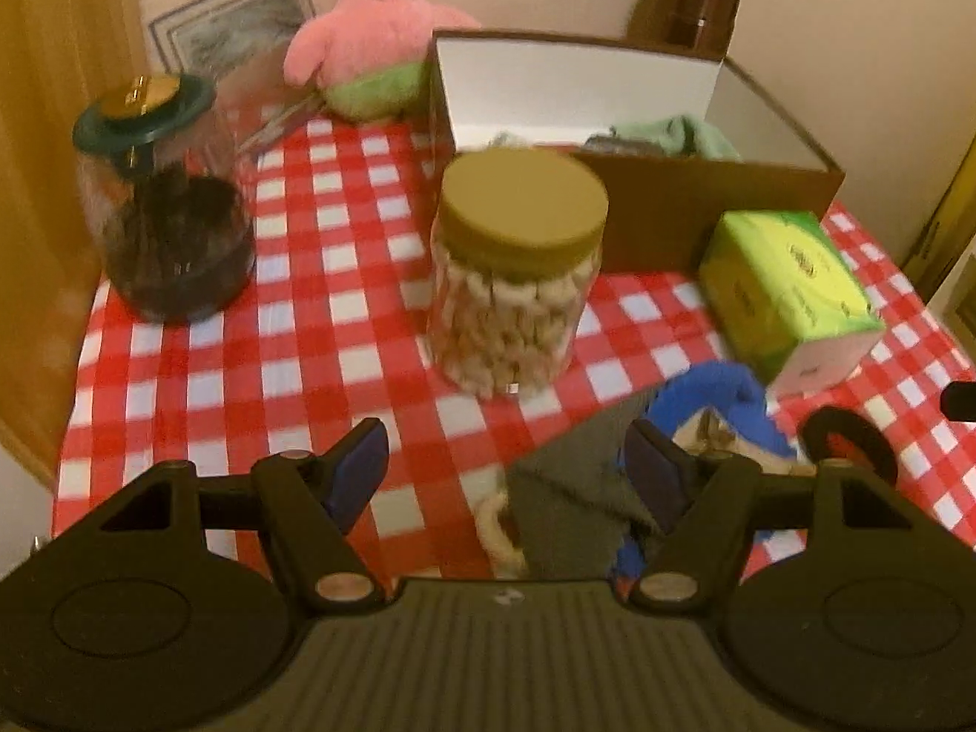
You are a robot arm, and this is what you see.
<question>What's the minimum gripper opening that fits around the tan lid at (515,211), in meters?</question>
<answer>The width across the tan lid at (515,211) works out to 0.090 m.</answer>
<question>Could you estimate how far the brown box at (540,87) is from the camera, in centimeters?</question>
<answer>The camera sees the brown box at (540,87) at a depth of 57.8 cm.</answer>
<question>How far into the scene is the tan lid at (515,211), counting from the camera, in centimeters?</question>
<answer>The distance from the camera to the tan lid at (515,211) is 28.4 cm.</answer>
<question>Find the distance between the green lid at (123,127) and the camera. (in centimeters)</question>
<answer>From where the picture was taken, the green lid at (123,127) is about 26.2 cm away.</answer>
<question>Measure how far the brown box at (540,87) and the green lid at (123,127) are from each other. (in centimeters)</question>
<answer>The segment joining the brown box at (540,87) and the green lid at (123,127) has a length of 43.2 cm.</answer>
